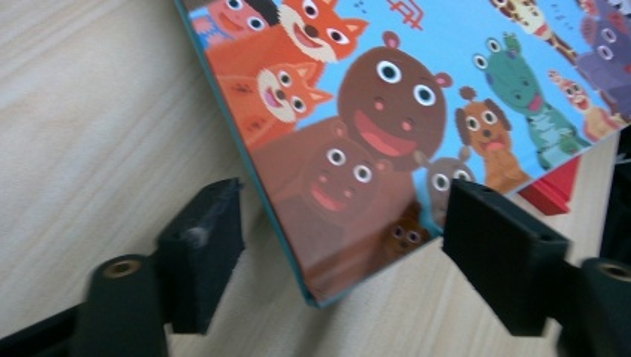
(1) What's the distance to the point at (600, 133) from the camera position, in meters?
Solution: 0.148
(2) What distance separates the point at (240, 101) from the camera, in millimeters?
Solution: 91
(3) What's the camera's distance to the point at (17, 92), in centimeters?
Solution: 10.8
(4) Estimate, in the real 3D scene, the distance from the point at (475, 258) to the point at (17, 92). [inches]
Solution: 6.0
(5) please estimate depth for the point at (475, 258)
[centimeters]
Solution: 8.2
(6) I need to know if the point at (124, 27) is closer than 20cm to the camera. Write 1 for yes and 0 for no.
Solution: 1
